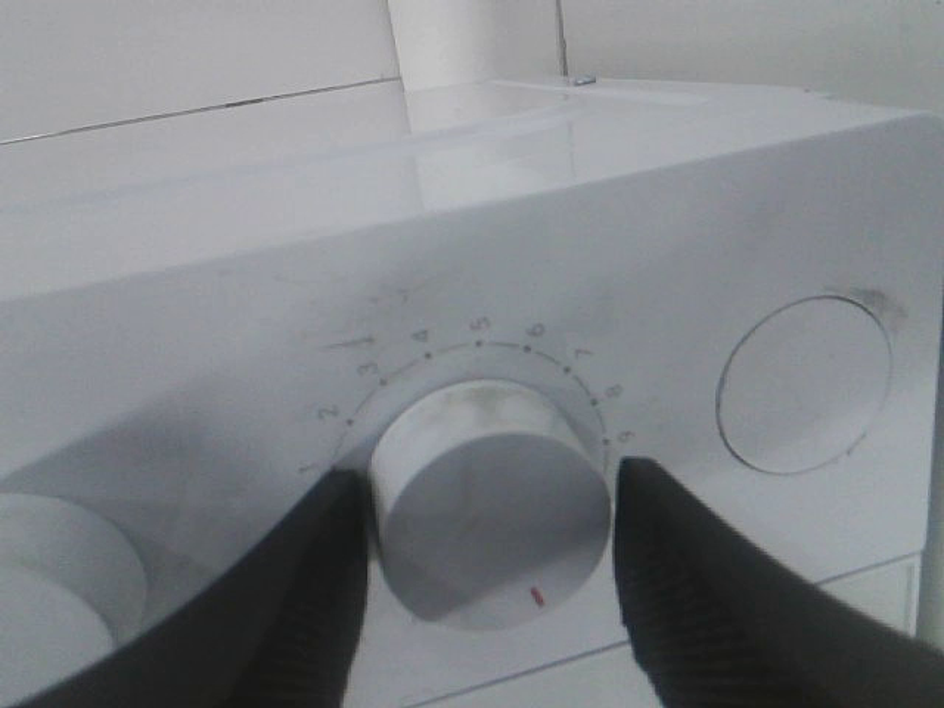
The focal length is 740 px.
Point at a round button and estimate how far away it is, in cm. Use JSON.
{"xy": [804, 384], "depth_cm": 13.4}
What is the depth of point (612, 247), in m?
0.119
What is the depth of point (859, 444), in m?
0.142
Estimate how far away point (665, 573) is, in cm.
9.0
